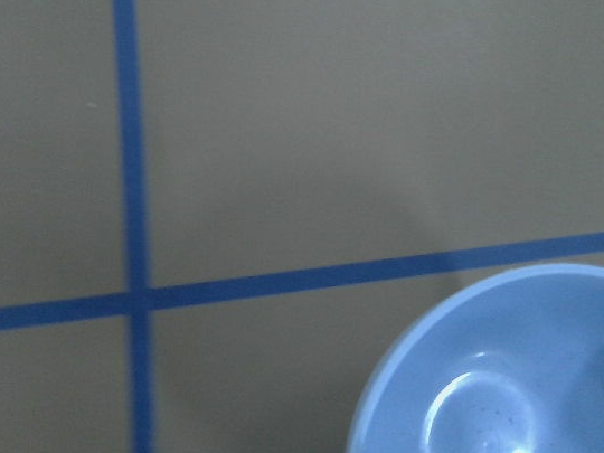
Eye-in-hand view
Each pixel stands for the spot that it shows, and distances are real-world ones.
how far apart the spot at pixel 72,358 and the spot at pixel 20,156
3.7 inches

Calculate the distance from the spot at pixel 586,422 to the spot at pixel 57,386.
8.7 inches

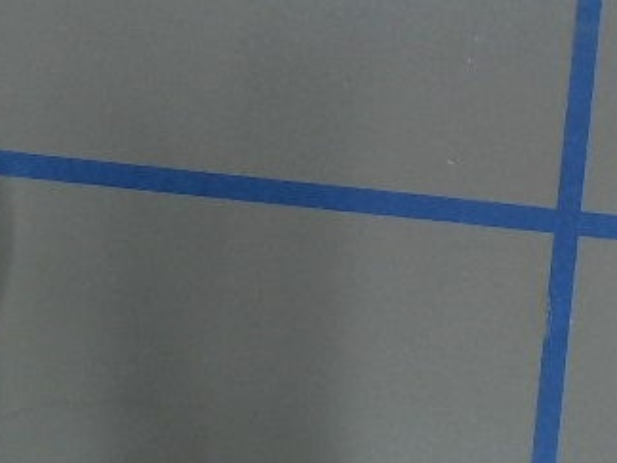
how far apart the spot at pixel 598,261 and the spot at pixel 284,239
5.1 inches

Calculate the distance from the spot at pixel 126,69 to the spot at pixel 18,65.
1.7 inches

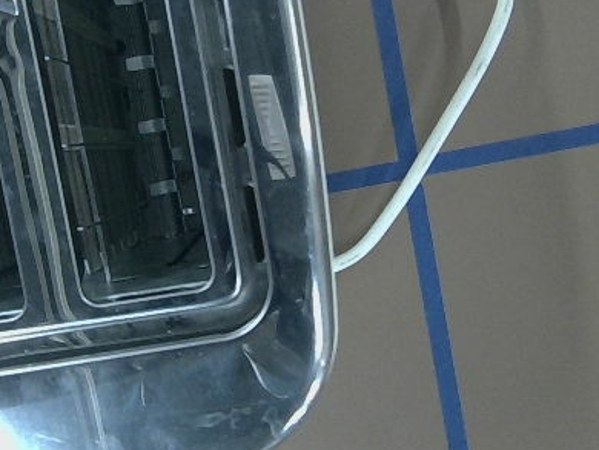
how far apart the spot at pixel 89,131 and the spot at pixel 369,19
7.1 inches

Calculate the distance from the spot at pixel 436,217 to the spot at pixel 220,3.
8.6 inches

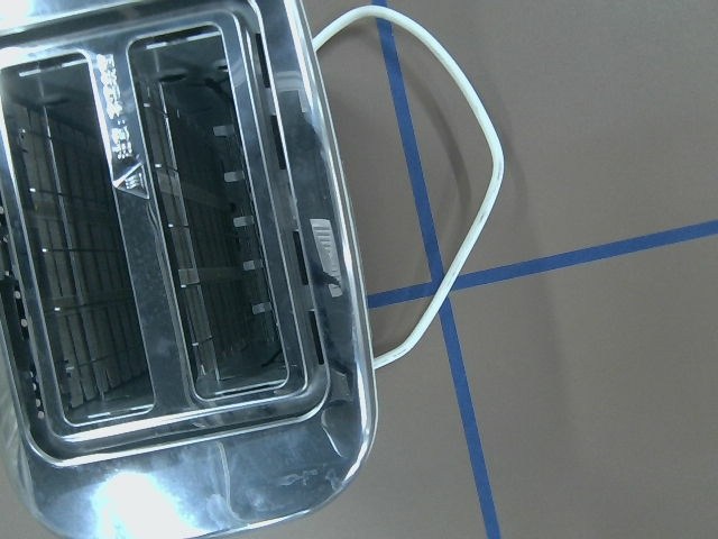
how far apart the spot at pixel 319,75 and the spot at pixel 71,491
7.6 inches

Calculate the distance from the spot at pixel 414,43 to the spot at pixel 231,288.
8.9 inches

